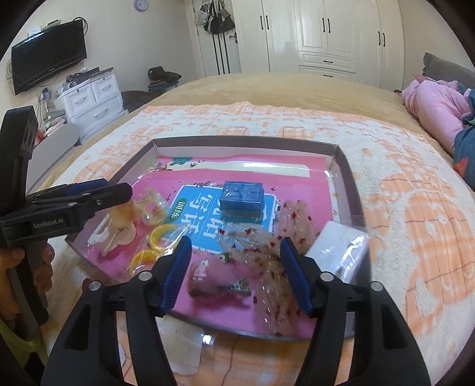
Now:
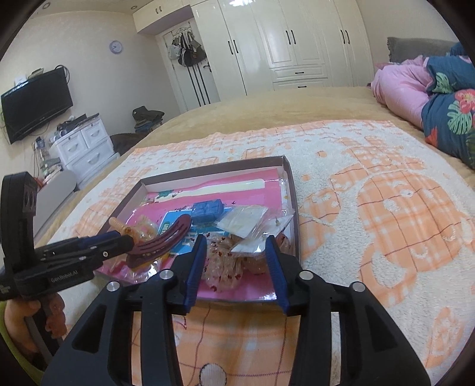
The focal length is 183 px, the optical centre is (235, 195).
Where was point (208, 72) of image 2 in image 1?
[234, 43]
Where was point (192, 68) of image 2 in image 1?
[217, 36]
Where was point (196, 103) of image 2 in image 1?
[216, 72]
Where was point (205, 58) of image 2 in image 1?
[233, 29]
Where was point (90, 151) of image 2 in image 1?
[98, 105]
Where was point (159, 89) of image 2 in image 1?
[180, 52]
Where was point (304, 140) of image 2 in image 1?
[346, 131]
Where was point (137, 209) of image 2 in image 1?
[144, 176]
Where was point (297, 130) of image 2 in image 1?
[336, 119]
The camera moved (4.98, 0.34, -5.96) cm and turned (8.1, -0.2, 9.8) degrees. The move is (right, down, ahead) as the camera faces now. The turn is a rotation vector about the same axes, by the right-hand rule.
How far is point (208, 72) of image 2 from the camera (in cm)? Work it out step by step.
Match in image 1: (234, 43)
Lens distortion: too large to triangulate
Depth ≈ 257.2 cm
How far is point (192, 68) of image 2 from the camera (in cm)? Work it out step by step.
Match in image 1: (217, 36)
Lens distortion: too large to triangulate
Depth ≈ 257.2 cm
